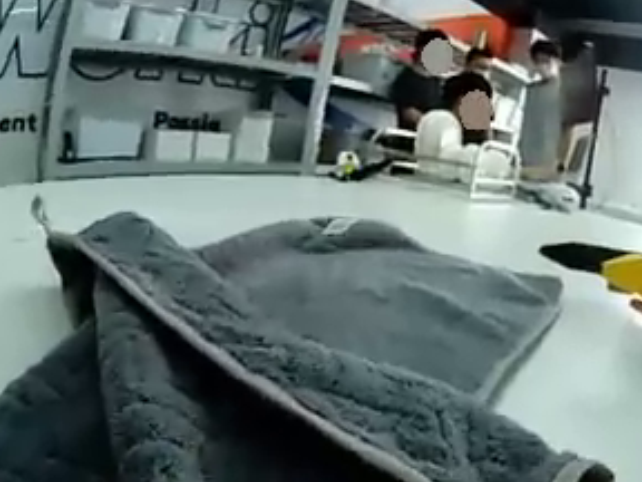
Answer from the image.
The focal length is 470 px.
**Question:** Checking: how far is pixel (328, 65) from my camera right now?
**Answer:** About 2.67 meters.

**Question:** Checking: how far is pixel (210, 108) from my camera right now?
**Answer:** About 3.01 meters.

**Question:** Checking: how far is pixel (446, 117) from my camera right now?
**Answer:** About 1.44 meters.

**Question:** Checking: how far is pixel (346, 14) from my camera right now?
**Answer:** About 3.15 meters.

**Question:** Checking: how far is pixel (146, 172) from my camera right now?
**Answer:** About 2.36 meters.

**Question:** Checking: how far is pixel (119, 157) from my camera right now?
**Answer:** About 2.40 meters.

